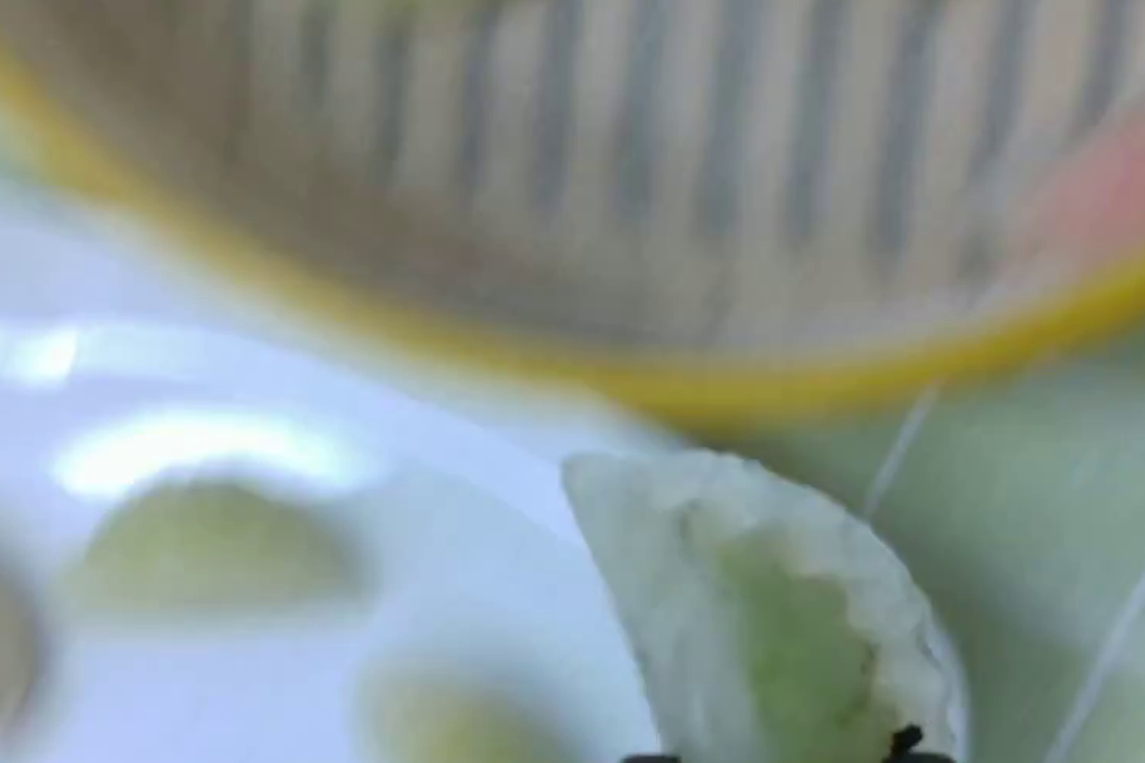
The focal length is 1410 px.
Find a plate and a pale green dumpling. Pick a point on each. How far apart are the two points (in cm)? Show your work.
Plate: at (11, 376), depth ≈ 25.6 cm
Pale green dumpling: at (218, 552), depth ≈ 25.1 cm
Gap in the image plane ≈ 5.0 cm
Depth gap = 25.6 - 25.1 = 0.5 cm
Straight-line distance = √(gap in the image plane² + depth gap²) = √(5.0² + 0.5²) = 5.0 cm
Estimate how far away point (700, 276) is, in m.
0.209
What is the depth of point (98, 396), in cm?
25.4
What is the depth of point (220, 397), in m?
0.248
